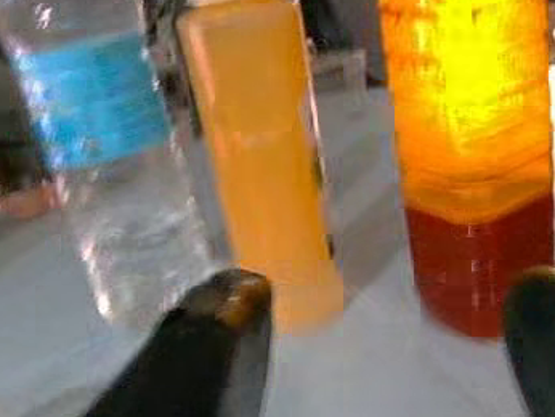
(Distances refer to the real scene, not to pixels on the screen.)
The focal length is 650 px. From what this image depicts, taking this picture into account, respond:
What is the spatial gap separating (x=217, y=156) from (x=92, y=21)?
77mm

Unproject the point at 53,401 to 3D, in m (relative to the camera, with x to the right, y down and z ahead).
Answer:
(-0.097, 0.085, 0.288)

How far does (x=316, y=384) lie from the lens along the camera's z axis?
0.26 m

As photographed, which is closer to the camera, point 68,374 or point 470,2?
point 470,2

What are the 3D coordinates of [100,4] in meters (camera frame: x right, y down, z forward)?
(-0.075, -0.087, 0.292)

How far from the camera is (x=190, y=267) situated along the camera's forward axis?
0.34 metres

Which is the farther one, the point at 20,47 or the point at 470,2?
the point at 20,47

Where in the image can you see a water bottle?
(97, 140)

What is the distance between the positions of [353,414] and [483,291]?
75 mm

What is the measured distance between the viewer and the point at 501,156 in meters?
0.24

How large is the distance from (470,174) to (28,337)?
245mm

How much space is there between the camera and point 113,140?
0.31 metres

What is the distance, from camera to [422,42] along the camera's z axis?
231 mm

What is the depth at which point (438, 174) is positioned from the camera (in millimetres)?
253

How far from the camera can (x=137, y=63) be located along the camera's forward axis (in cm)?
30.6

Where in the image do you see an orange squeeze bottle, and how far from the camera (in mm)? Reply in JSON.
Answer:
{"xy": [254, 140], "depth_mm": 283}

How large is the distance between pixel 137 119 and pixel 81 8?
0.175ft

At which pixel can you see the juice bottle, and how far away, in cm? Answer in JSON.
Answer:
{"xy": [470, 100], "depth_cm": 23.2}

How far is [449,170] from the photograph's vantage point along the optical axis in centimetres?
24.9
